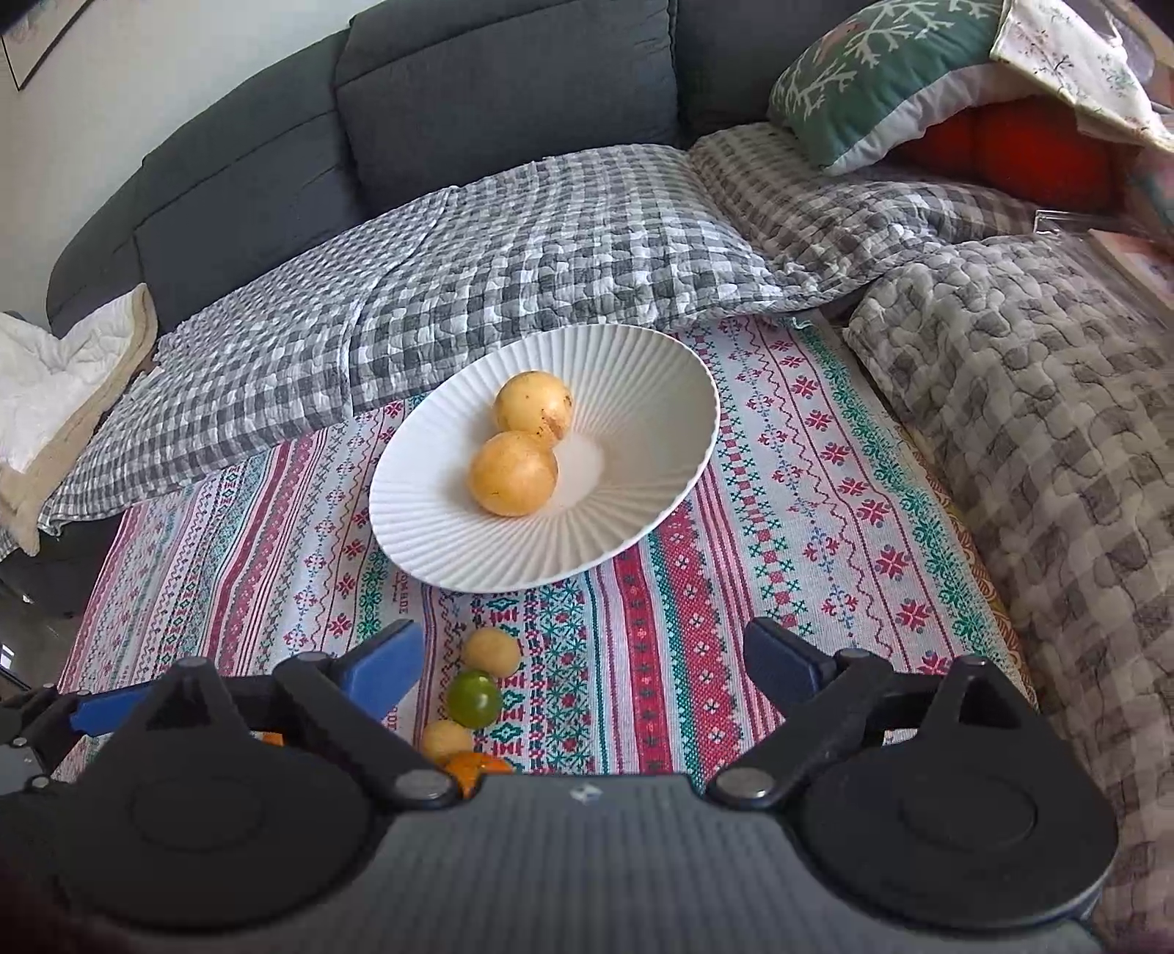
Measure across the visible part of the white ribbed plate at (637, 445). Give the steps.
True size ≈ 20.6 cm
Opposite edges: (378, 541), (710, 375)
Size in the image = √((710 - 378)² + (541 - 375)²) = 371 px
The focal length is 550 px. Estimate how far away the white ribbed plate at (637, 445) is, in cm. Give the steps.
Depth = focal length × true size / size in the image = 550 × 20.6 / 371 = 30.5 cm
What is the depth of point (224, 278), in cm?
84.8
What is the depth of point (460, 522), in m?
0.310
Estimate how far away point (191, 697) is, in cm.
6.8
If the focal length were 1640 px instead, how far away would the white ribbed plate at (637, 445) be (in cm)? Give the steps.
Depth = focal length × true size / size in the image = 1640 × 20.6 / 371 = 91.1 cm
